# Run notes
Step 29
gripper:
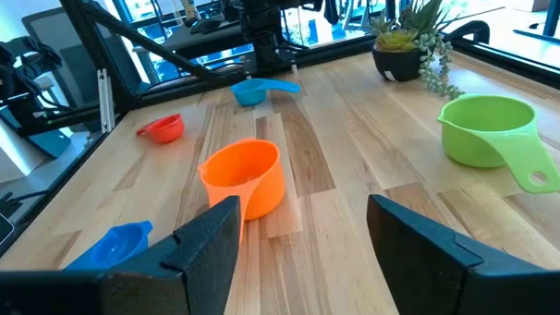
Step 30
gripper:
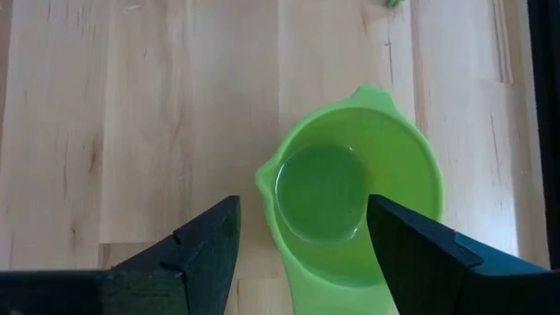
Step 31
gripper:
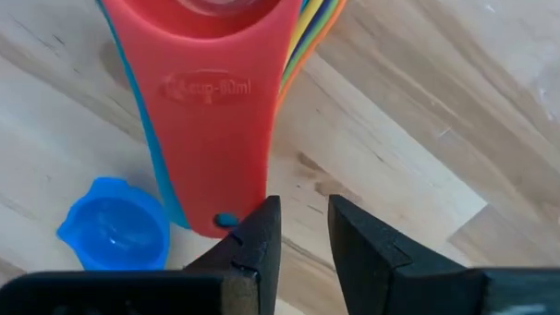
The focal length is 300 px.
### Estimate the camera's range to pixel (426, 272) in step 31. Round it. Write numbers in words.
six centimetres

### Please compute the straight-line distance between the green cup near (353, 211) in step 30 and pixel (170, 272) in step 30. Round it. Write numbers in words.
thirteen centimetres

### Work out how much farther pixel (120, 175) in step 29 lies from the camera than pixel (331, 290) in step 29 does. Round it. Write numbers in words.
twenty-three centimetres

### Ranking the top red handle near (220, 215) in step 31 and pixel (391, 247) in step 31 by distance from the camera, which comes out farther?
the top red handle near (220, 215) in step 31

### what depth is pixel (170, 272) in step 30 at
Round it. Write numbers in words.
six centimetres

